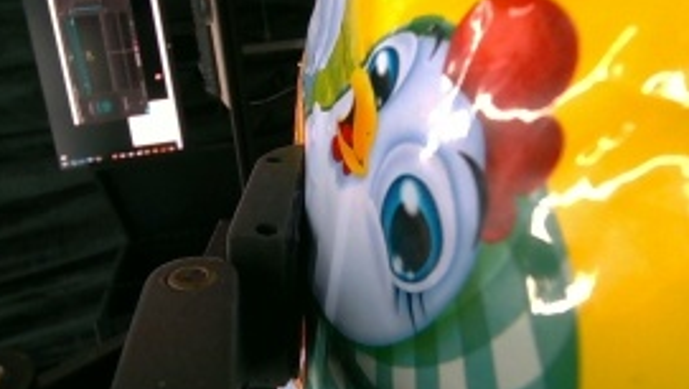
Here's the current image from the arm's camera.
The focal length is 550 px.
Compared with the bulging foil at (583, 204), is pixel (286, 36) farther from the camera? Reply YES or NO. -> YES
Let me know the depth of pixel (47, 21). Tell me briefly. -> 1776 mm from the camera.
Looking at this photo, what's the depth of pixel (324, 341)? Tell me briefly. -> 90 mm.
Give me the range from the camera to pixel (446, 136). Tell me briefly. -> Pixel (446, 136) sits about 64 mm away.
